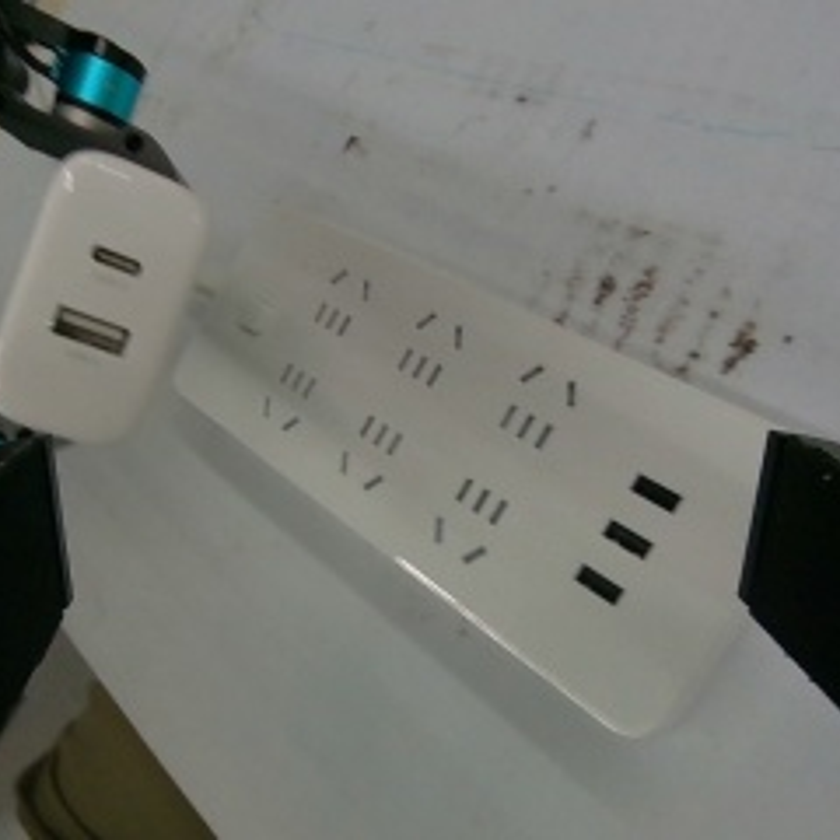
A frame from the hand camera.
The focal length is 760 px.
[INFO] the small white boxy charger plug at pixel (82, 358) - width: 2.7 centimetres
